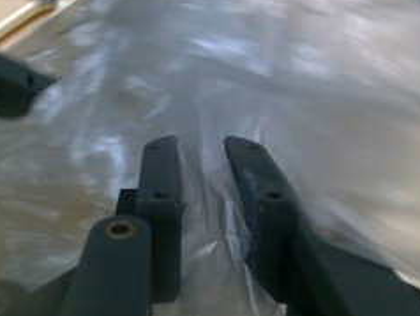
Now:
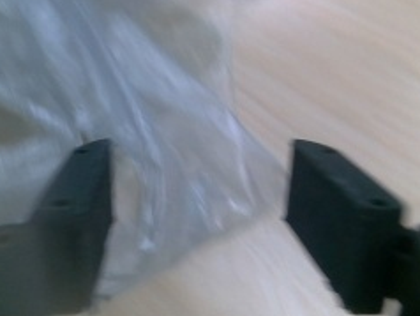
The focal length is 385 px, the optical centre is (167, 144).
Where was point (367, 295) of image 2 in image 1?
on the gripper
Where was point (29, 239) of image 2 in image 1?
on the gripper
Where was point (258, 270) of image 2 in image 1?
out of view
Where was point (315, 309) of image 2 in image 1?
out of view
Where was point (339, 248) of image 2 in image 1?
on the gripper
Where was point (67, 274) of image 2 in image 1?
on the gripper
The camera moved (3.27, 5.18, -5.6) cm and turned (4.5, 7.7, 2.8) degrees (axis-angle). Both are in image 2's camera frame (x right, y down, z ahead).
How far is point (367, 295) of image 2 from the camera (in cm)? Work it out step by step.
Match in image 1: it moves with the camera, so can't triangulate
Depth ≈ 7.2 cm
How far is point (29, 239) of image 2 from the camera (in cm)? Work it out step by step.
Match in image 1: it moves with the camera, so can't triangulate
Depth ≈ 6.6 cm
